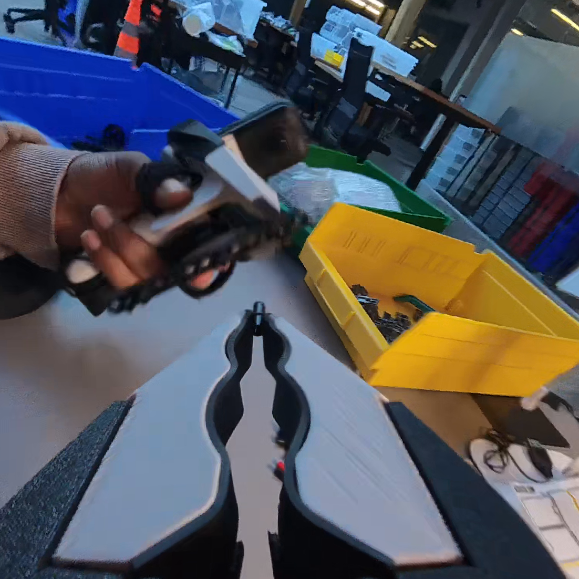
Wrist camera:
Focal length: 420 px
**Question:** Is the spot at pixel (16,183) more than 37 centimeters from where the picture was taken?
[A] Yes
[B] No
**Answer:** B

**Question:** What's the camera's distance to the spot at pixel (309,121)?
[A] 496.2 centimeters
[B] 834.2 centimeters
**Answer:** A

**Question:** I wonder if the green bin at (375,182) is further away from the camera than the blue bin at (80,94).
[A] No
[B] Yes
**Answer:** B

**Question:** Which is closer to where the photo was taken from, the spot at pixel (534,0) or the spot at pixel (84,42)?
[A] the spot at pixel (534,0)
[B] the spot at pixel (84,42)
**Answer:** B

